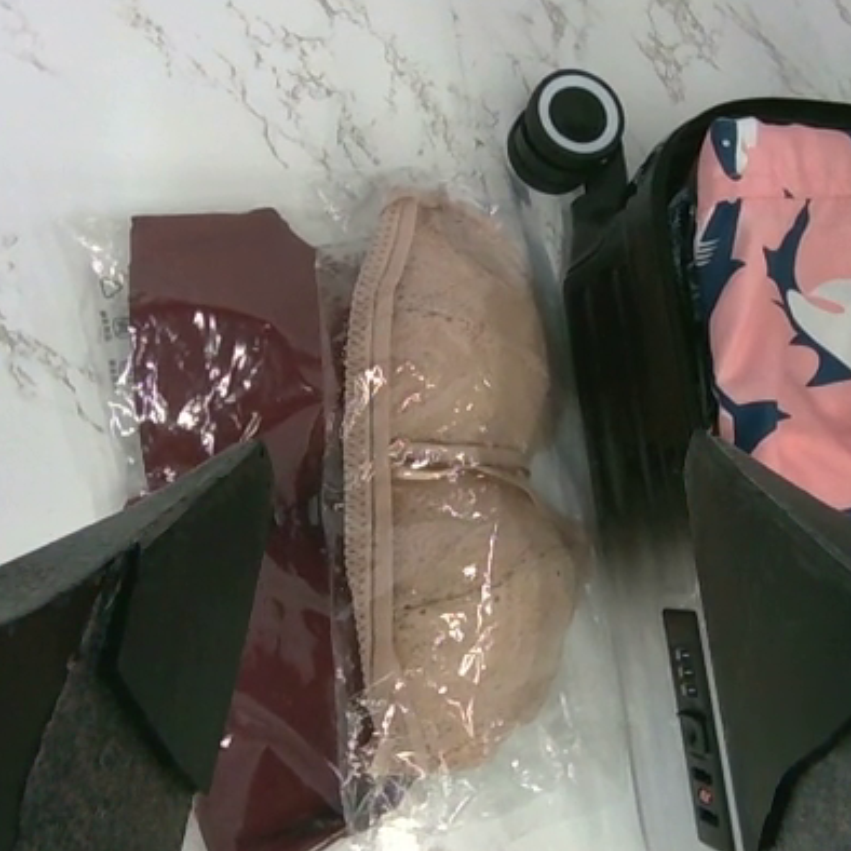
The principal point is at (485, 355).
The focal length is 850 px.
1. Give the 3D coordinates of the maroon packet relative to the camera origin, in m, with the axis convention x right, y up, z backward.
-0.116, 0.031, -0.373
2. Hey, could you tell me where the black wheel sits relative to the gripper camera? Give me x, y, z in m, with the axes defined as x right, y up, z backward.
0.044, 0.118, -0.453
